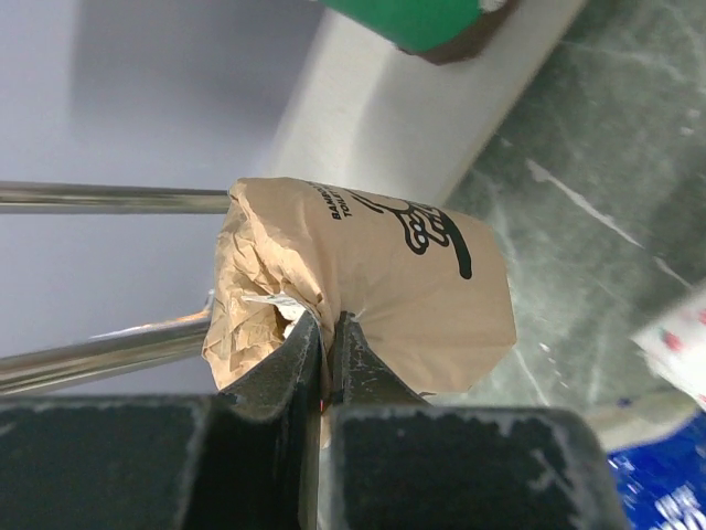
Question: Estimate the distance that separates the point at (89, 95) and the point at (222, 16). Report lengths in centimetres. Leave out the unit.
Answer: 14.7

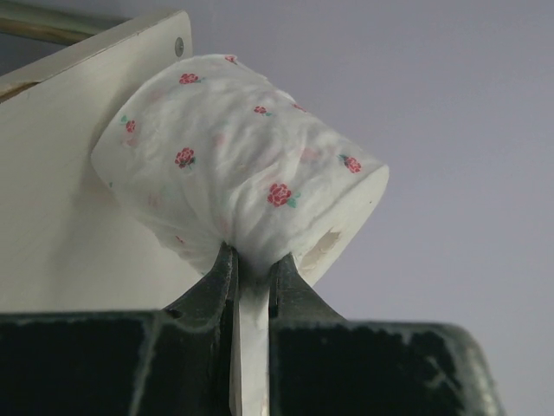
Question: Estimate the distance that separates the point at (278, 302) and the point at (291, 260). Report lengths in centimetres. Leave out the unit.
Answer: 3.5

